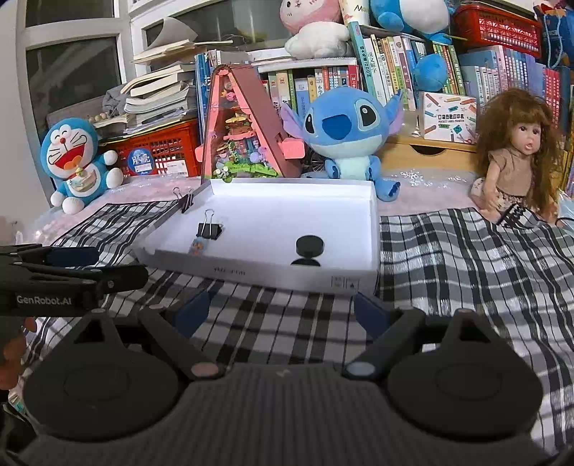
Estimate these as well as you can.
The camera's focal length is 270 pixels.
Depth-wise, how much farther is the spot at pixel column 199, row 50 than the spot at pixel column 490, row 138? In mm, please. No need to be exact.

163 millimeters

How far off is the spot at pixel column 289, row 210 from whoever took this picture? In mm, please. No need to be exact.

415 millimeters

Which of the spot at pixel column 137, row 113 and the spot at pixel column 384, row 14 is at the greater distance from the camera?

the spot at pixel column 137, row 113

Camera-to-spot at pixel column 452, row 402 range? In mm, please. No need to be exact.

38 millimeters

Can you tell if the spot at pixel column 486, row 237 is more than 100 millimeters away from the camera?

yes

